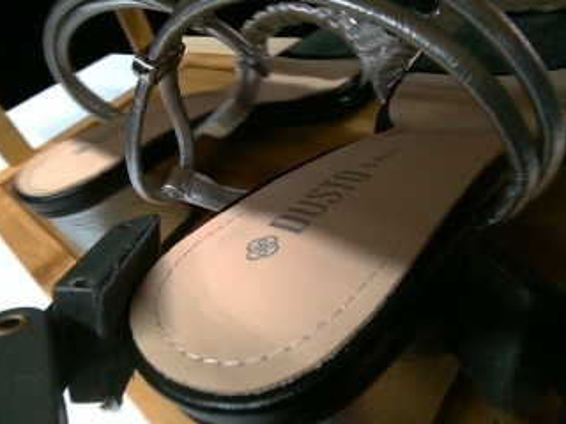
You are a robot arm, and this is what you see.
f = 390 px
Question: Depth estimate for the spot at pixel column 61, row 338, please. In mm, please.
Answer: 64

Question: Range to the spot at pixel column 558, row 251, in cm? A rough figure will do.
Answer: 13

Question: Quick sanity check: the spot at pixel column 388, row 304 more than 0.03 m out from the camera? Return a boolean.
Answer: true

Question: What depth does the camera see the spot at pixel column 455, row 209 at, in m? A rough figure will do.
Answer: 0.08

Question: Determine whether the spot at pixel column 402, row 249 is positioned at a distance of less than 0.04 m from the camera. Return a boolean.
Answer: false

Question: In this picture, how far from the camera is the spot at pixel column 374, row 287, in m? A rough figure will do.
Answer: 0.06

